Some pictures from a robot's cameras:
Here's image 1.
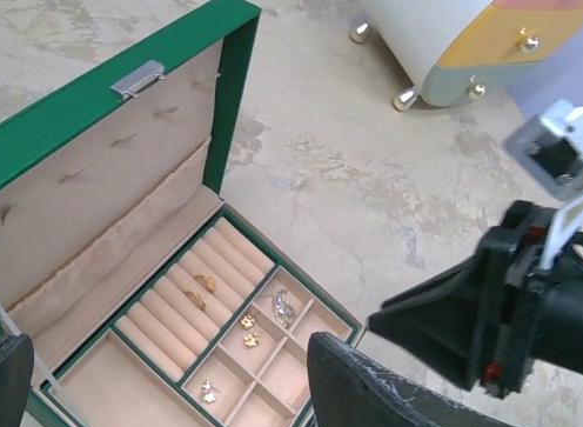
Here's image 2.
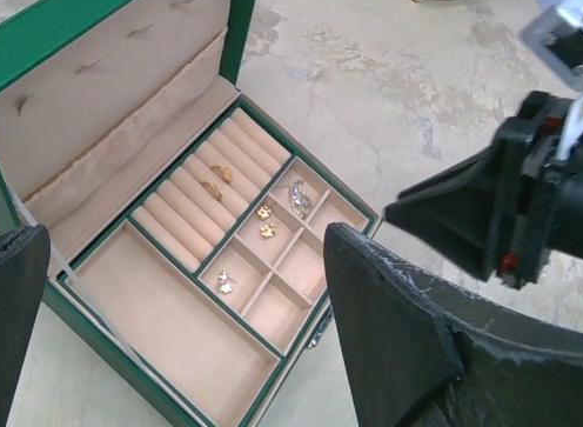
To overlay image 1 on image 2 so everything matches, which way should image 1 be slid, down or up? Up
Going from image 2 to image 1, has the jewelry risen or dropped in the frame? Dropped
